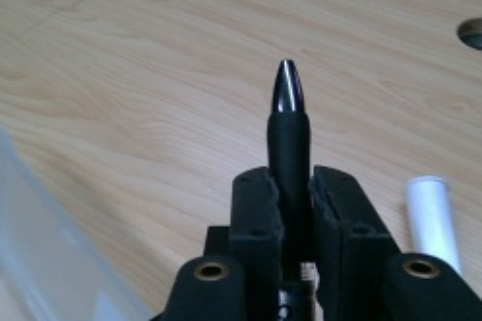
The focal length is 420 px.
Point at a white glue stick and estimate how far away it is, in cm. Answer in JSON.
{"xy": [432, 238], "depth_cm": 22.7}
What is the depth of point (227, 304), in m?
0.062
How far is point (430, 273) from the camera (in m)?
0.070
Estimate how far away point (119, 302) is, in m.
0.247
